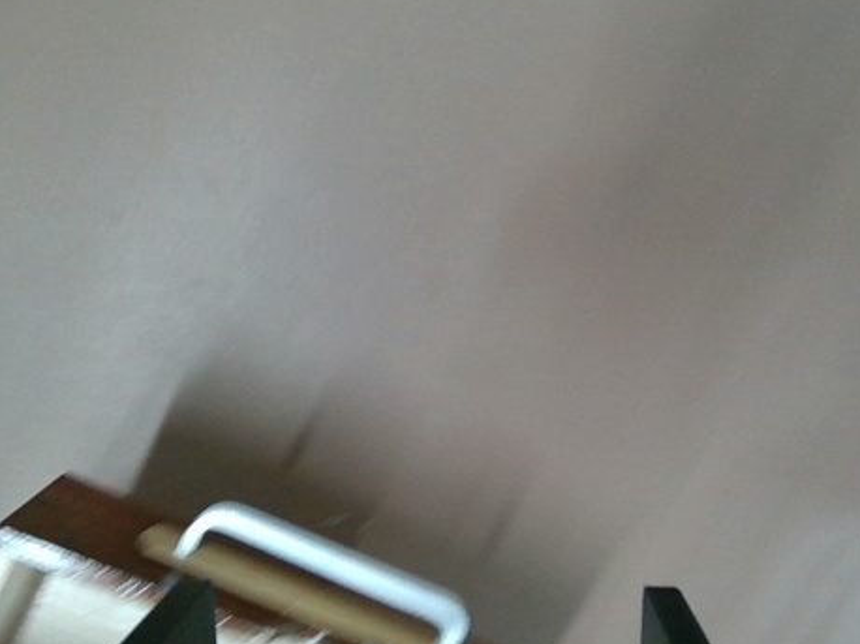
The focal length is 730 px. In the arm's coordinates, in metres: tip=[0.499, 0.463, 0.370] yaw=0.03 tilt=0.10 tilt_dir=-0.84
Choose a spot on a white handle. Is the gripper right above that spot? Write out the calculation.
White handle: at (288, 543)
Spot straight below the gripper: (430, 324)
Error right in the picture ≈ -0.082 m
Error up in the picture ≈ -0.098 m
Picture right, in the arm's axes = (cos(yaw), sin(yaw)) = (cos(0.03), sin(0.03)) = (1.000, 0.030)
Picture up, in the arm's axes = (-sin(yaw), cos(yaw)) = (-0.030, 1.000)
Move = error right × picture right + error up × picture up = -0.082 × (1.000, 0.030) + (-0.098) × (-0.030, 1.000) = (-0.079, -0.100) m
Goal = tip + move = (0.499, 0.463) + (-0.079, -0.100) = (0.420, 0.363) m
Distance to move = √((-0.079)² + (-0.100)²) = 0.127 m
Lined up (within 0.02 m)? 0.127 ≥ 0.02, so no
